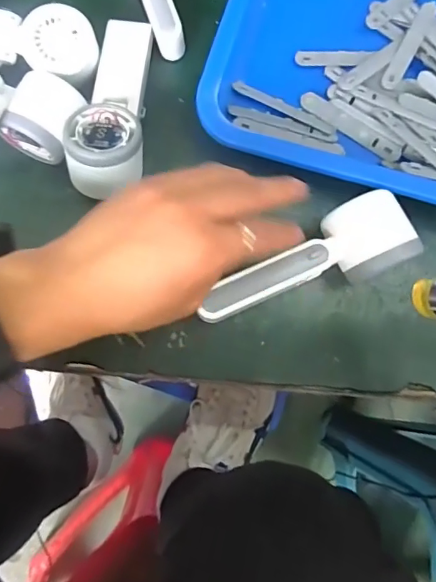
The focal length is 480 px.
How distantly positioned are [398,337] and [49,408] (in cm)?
44.4

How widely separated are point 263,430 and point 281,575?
333mm

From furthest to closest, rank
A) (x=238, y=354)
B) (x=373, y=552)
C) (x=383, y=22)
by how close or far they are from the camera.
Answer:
(x=383, y=22) → (x=238, y=354) → (x=373, y=552)

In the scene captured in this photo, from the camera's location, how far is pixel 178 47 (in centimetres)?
38.3

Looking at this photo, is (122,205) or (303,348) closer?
(122,205)

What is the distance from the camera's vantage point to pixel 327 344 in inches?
14.90

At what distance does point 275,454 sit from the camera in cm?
104.0

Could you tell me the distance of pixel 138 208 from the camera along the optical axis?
25.4cm

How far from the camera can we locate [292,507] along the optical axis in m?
0.335

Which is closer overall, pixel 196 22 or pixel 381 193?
pixel 381 193

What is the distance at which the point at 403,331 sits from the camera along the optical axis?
387 mm

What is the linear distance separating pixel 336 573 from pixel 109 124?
32.8cm

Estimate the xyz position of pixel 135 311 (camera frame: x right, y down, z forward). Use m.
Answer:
(-0.044, 0.009, 0.257)

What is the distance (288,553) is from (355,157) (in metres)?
0.287

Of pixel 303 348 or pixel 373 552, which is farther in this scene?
pixel 303 348

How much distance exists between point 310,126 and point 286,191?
134 mm

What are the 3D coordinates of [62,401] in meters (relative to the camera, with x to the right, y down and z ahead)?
(-0.196, 0.135, 0.622)

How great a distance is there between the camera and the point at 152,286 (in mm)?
251

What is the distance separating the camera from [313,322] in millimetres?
379

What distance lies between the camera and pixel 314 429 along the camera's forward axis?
114.0cm

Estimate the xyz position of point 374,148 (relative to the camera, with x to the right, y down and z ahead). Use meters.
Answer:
(0.133, -0.122, 0.401)

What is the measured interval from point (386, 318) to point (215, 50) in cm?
25.3

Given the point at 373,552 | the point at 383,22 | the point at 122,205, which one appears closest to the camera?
the point at 122,205
